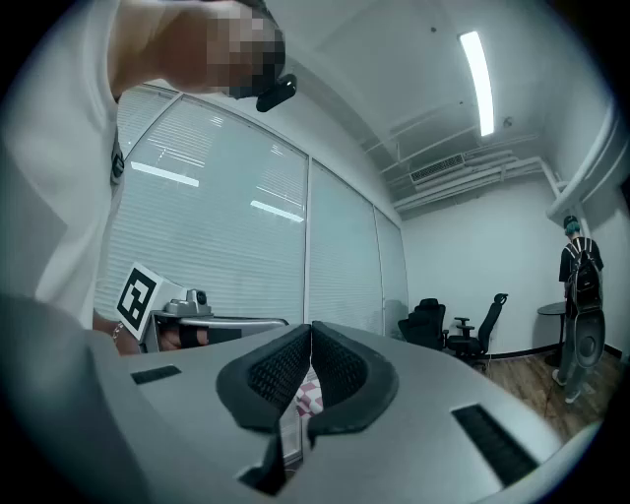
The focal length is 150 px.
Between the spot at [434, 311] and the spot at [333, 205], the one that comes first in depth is the spot at [333, 205].
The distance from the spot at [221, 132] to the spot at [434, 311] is 10.9ft.
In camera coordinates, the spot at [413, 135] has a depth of 5.6ft.
